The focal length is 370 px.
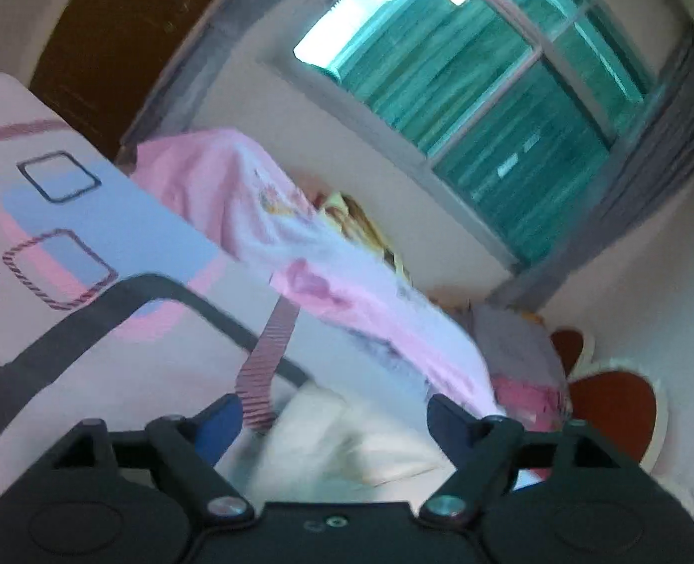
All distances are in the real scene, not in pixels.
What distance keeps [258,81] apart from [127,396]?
1.520 m

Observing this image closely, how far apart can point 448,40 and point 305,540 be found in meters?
1.800

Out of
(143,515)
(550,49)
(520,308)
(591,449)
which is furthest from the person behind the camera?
(520,308)

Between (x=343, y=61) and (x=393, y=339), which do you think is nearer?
(x=393, y=339)

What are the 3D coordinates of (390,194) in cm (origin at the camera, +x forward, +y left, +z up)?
(162.6, -19.5, 39.5)

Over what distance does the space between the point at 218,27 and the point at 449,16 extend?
99.1 centimetres

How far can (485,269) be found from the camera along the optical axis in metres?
1.804

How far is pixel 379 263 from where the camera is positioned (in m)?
0.724

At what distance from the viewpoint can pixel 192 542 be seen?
0.150 ft

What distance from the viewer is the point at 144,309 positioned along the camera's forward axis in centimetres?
23.3

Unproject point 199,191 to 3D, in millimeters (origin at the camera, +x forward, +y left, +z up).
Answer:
(647, 276, 175)

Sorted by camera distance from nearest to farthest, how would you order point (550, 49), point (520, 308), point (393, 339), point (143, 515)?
1. point (143, 515)
2. point (393, 339)
3. point (550, 49)
4. point (520, 308)

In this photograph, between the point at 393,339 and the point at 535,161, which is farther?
the point at 535,161

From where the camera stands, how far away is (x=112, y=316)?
0.682 feet

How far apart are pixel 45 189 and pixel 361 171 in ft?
4.739

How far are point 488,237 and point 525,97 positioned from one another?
0.729m

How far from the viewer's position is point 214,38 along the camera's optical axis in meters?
1.153

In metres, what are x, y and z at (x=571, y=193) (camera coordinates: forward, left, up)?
(1.609, -1.145, 0.473)

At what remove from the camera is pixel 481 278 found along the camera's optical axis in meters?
1.824

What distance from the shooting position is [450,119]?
153.7 centimetres

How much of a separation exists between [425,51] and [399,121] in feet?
1.198

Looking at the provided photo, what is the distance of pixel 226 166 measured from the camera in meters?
0.736

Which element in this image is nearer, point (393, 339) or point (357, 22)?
point (393, 339)
